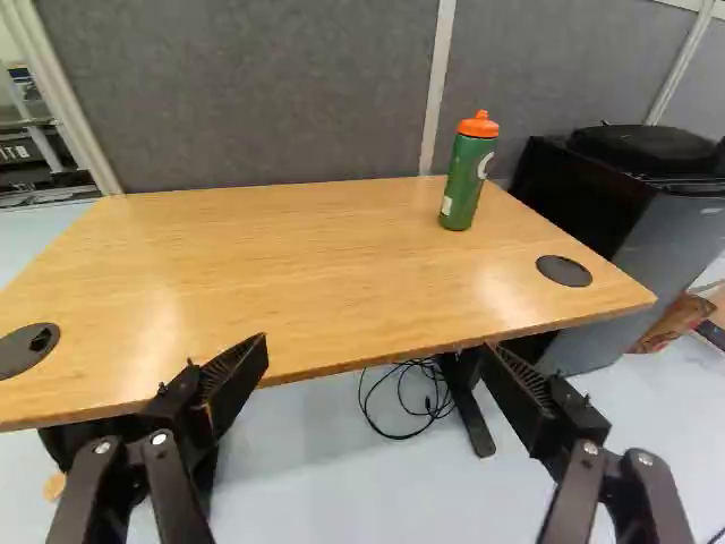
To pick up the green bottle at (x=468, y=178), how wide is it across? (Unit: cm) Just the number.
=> 7.2
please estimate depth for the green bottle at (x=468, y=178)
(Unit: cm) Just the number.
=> 51.2
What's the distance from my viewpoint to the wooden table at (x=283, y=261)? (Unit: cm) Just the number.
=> 49.1
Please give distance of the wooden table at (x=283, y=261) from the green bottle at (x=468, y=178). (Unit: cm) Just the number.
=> 38.0
